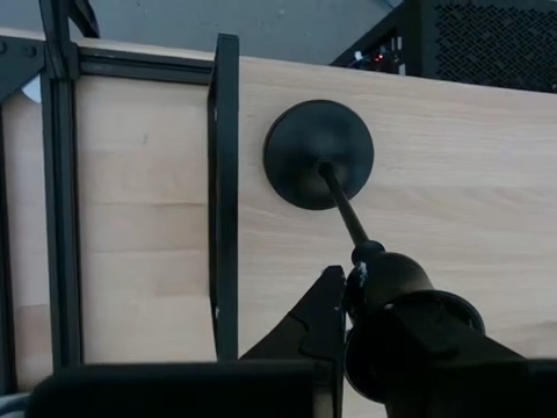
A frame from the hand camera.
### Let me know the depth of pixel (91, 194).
Approximately 361 mm

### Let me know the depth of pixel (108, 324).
Approximately 376 mm

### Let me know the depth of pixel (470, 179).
Approximately 274 mm

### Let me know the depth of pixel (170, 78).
Approximately 355 mm

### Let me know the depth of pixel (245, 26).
Approximately 1129 mm

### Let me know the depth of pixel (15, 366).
Approximately 356 mm

